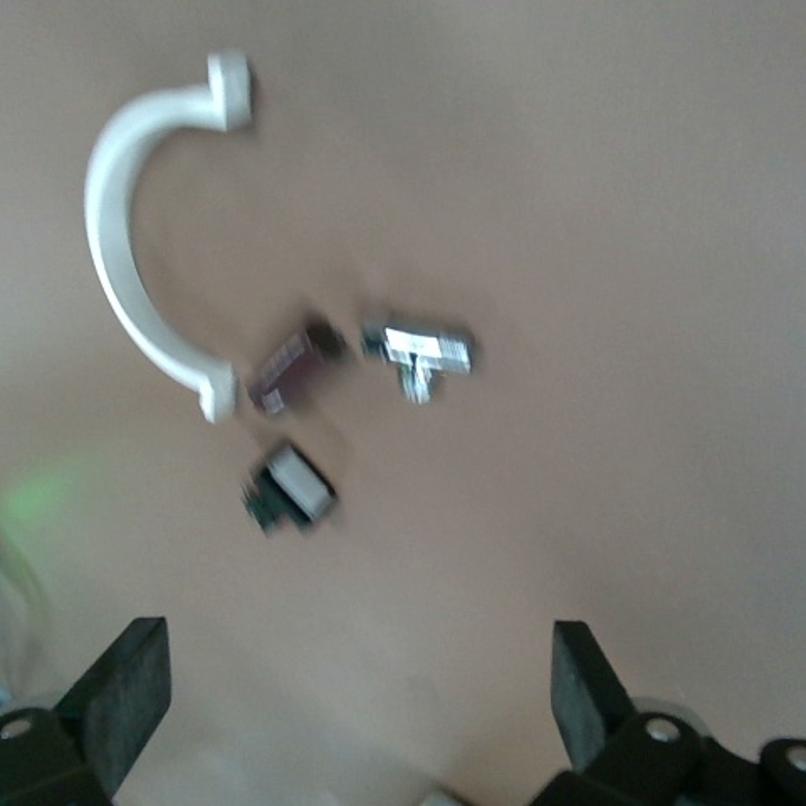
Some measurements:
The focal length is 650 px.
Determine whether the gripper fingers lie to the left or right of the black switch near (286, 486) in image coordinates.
Right.

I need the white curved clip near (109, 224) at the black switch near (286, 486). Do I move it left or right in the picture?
Right.

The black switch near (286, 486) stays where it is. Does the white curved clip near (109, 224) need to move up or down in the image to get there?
Down.

